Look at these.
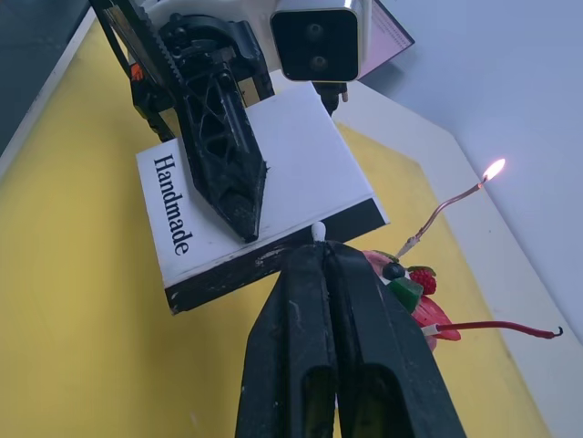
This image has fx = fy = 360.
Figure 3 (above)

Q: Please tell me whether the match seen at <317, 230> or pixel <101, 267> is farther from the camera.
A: Pixel <101, 267>.
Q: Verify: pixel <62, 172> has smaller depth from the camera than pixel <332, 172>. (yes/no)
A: No.
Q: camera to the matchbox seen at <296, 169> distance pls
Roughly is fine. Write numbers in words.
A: Five inches.
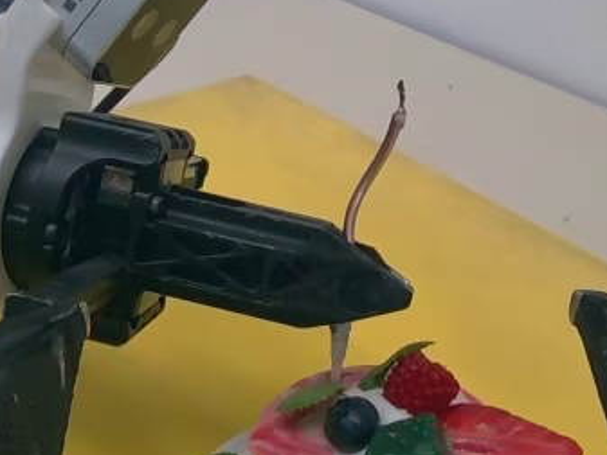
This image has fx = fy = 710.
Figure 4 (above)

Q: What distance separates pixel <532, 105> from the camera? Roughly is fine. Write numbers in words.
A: Twenty-four inches.
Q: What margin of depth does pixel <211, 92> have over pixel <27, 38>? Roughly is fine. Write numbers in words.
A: Fourteen inches.
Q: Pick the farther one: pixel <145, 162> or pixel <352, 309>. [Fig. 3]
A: Pixel <145, 162>.
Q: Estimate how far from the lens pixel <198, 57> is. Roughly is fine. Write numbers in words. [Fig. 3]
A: Six inches.
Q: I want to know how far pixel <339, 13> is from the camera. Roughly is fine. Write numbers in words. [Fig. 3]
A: Six inches.
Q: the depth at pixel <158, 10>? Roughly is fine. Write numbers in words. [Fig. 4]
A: Seven inches.
